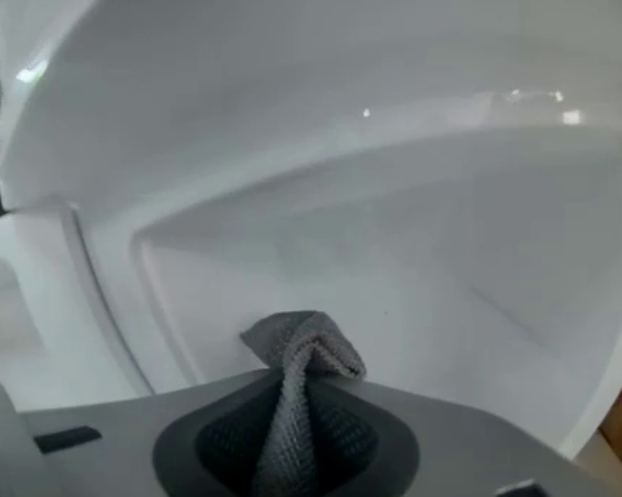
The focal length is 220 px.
Question: depth from camera for the spot at (249, 436)
Answer: roughly 6.2 centimetres

Question: What's the depth to the spot at (262, 417)?
Answer: roughly 7.0 centimetres

Question: Give me the depth of the spot at (365, 447).
Answer: roughly 5.1 centimetres

Question: Verify: the spot at (452, 360) has smaller depth from the camera than the spot at (266, 417). (Y/N)
Answer: N

Question: Compute the depth of the spot at (353, 400) in camera coordinates.
Answer: roughly 6.6 centimetres

